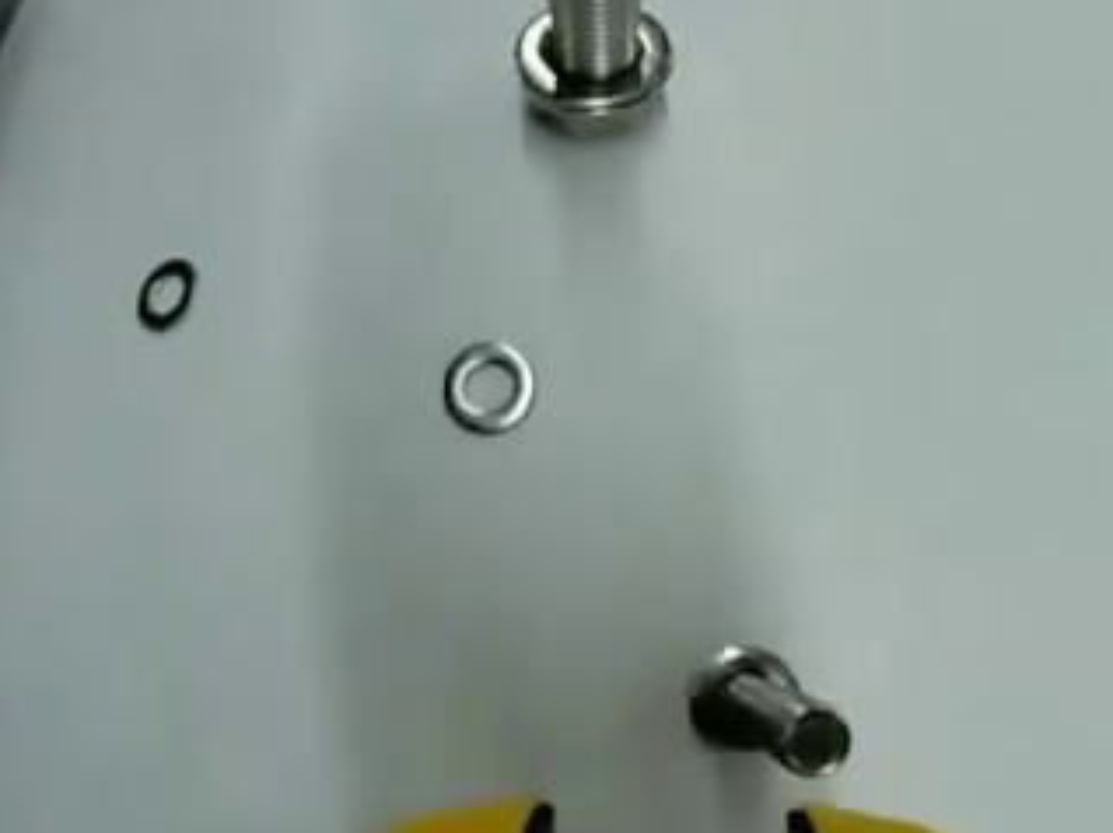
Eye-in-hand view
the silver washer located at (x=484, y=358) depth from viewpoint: 14.9 cm
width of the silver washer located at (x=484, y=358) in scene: 1.9 cm
